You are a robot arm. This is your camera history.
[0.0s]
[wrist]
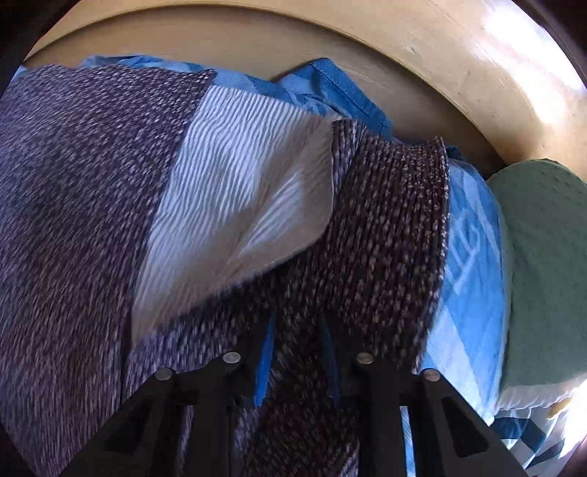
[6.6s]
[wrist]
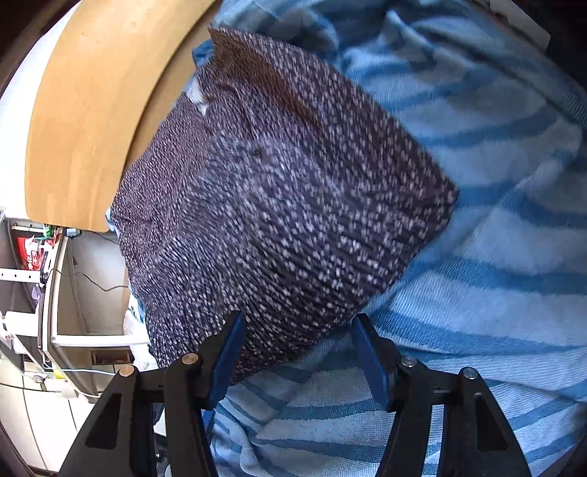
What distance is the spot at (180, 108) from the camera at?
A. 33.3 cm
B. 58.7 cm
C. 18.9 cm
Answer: A.
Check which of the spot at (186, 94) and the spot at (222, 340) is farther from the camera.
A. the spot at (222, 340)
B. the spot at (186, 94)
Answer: B.
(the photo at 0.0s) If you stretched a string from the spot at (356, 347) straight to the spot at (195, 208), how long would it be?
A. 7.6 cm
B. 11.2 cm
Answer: B.
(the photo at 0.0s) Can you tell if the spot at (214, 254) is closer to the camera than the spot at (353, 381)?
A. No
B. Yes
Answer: A.
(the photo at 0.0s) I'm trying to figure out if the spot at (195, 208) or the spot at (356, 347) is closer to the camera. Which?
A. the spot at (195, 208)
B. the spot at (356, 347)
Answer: B.
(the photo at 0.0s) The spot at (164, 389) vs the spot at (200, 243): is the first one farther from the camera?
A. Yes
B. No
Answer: B.
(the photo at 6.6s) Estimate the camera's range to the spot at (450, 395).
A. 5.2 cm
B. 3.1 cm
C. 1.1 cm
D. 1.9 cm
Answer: A.
